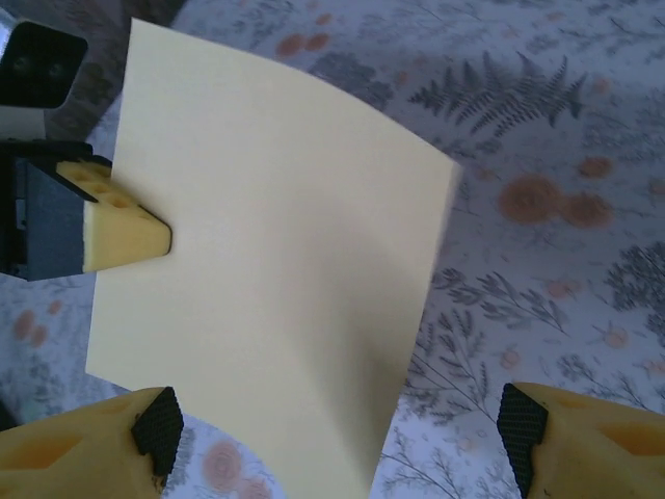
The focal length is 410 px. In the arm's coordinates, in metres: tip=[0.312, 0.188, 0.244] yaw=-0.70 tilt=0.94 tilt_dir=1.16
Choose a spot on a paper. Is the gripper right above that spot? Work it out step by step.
Paper: pixel (303, 203)
Spot straight below the gripper: (457, 428)
Offset right in the picture: about -0.033 m
Offset up in the picture: about 0.089 m
Picture right, in the arm's axes = (cos(yaw), sin(yaw)) = (cos(-0.70), sin(-0.70)) = (0.765, -0.644)
Picture up, in the arm's axes = (-sin(yaw), cos(yaw)) = (0.644, 0.765)
Move = offset right * picture right + offset up * picture up = -0.033 * (0.765, -0.644) + 0.089 * (0.644, 0.765) = (0.032, 0.089) m
Target = tip + move = (0.312, 0.188) + (0.032, 0.089) = (0.344, 0.277) m
Length of the move = sqrt(0.032^2 + 0.089^2) = 0.095 m
Lined up (within 0.02 m)? 0.095 >= 0.02, so no
